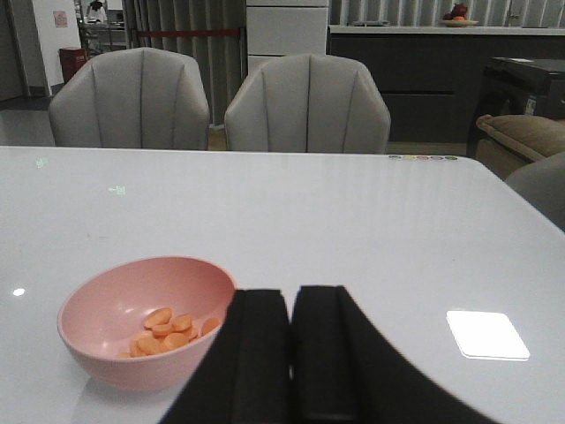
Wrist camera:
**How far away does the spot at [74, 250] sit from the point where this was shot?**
21.2 inches

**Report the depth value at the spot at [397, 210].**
25.5 inches

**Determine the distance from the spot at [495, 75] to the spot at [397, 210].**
58.1 inches

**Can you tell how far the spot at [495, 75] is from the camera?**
71.7 inches

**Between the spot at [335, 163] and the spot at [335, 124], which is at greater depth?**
the spot at [335, 124]

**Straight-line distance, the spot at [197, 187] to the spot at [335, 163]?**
10.9 inches

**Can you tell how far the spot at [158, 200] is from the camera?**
26.8 inches

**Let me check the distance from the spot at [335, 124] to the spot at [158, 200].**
27.3 inches

